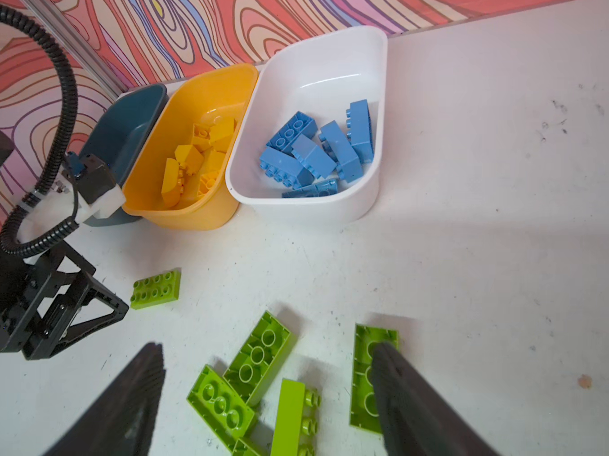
[request] If the on-edge lime brick at pixel (254, 366) is the reference, is the white tub at pixel (326, 71) farther from the camera or closer?
[reply] farther
[request] So in this frame, is the white tub at pixel (326, 71) off to the right or the left of the gripper?
[reply] right
[request] When the white tub at pixel (326, 71) is moved to the on-edge lime brick at pixel (254, 366), is the motion up or down in the image?
[reply] down
